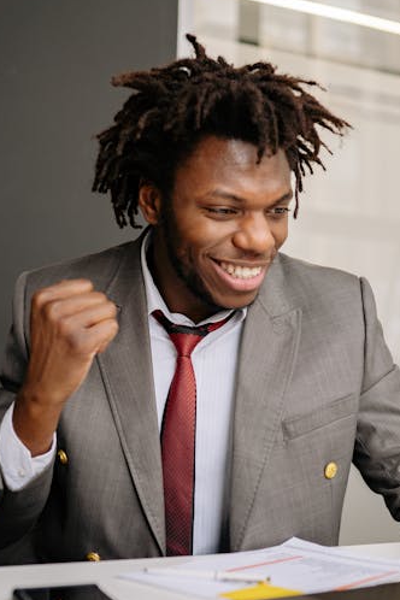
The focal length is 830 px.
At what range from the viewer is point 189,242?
1648 mm

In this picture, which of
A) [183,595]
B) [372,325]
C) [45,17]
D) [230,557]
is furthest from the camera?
[45,17]

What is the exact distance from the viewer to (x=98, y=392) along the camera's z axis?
153 cm

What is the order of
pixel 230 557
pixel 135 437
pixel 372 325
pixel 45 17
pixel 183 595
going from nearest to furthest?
pixel 183 595
pixel 230 557
pixel 135 437
pixel 372 325
pixel 45 17

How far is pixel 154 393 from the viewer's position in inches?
60.1

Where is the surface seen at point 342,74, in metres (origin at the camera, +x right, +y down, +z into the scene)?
(0.52, -0.82, 3.03)

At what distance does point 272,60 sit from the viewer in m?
2.95

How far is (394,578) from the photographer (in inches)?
38.1

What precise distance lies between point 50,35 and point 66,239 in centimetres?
63

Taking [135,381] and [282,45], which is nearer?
[135,381]

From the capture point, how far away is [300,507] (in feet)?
4.95

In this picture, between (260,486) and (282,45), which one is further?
(282,45)

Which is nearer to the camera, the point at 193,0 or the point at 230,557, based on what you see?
the point at 230,557

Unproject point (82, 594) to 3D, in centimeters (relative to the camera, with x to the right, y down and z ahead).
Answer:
(-12, 31, 86)

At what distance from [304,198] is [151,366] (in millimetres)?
1540

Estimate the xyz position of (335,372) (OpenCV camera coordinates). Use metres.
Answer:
(0.26, 0.14, 1.62)

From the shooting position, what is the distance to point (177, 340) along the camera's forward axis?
63.7 inches

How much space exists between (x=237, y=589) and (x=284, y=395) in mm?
663

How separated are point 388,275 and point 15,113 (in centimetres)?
142

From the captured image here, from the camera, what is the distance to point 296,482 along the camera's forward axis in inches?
59.7

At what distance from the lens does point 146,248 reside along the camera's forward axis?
179 centimetres

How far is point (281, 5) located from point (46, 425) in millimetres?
2178

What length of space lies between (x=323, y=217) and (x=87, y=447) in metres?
1.71
